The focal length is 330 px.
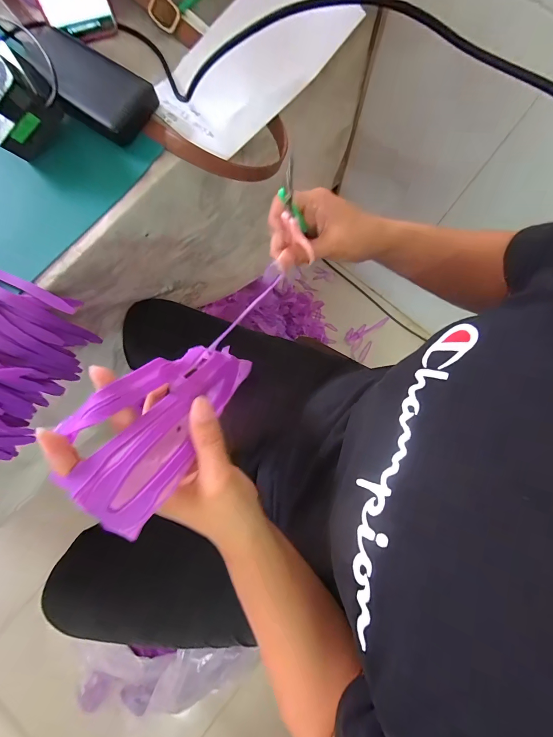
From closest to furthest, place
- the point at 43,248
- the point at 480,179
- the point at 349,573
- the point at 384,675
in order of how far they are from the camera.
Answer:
the point at 384,675
the point at 349,573
the point at 43,248
the point at 480,179

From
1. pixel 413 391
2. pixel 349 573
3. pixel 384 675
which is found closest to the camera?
pixel 384 675

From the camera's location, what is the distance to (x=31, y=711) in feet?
3.245

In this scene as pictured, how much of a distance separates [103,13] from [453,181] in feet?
2.087

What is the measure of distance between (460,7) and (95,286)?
574 mm

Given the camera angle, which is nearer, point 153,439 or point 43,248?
point 153,439

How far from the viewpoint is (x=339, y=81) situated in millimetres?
490

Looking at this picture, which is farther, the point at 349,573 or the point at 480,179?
the point at 480,179

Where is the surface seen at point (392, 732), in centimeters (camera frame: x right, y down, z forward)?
(6.0, 18.8, 16.9)

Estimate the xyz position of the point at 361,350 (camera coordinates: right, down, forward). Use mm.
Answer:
(292, -62, 1120)

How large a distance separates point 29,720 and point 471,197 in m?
1.842

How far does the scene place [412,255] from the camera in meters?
0.372

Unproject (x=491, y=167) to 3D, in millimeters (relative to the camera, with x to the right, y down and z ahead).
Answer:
(409, -383, 623)

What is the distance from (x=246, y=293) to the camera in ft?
2.882

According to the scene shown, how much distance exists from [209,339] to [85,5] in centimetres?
42.4

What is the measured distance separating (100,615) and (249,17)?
2.576 feet

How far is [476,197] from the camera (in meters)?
0.695

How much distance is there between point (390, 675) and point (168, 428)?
19.7cm

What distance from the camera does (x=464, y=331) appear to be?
0.850 feet

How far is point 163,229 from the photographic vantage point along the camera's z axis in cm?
40.4

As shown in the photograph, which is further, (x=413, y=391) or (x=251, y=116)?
(x=251, y=116)

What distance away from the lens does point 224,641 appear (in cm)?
45.7

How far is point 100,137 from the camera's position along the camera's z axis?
0.370 metres
